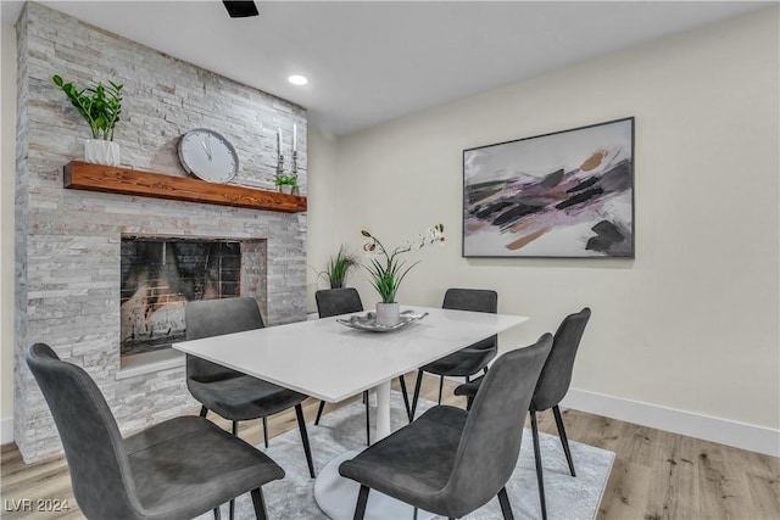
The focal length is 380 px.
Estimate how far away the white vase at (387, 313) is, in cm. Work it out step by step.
Edges: (387, 302), (388, 327)
Actual span ≈ 12.1 cm
Span in pixels = √((388 - 387)² + (327 - 302)²) = 25 px
Distance = focal length × actual span / span in pixels = 380 × 12.1 / 25 = 183.9 cm
